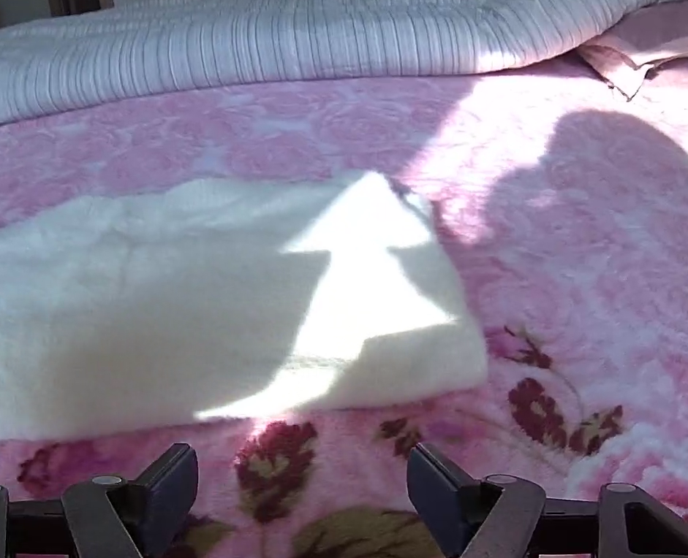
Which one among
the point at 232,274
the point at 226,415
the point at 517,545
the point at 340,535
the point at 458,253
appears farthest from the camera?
the point at 458,253

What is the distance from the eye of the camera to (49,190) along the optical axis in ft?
1.922

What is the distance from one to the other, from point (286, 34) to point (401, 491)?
0.770m

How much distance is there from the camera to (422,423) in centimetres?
26.9

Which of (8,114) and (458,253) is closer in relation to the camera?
(458,253)

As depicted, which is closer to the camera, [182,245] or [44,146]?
[182,245]

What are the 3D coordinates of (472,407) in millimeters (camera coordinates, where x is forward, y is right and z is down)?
(277, 69, 67)

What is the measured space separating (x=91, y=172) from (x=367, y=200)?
0.398 metres

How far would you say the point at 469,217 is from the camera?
0.466 m

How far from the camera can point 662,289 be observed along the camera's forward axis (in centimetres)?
36.6

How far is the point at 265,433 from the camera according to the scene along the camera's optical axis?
10.63 inches

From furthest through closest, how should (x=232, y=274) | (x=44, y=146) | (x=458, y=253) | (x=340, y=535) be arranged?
(x=44, y=146)
(x=458, y=253)
(x=232, y=274)
(x=340, y=535)

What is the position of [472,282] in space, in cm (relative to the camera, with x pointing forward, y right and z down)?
(38.3, 9.2, 0.1)

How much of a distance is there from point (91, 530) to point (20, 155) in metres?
0.814

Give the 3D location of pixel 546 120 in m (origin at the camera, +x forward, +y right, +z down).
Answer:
(0.684, 0.276, -0.218)

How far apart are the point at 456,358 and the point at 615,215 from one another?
0.290 m

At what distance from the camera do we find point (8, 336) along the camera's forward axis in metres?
0.286

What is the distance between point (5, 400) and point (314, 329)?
7.15 inches

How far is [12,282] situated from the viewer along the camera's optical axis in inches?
13.71

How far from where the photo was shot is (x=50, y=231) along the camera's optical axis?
0.431 m

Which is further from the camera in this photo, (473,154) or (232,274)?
(473,154)

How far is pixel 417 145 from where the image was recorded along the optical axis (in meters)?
0.618

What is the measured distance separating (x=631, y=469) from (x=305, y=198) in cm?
31.2
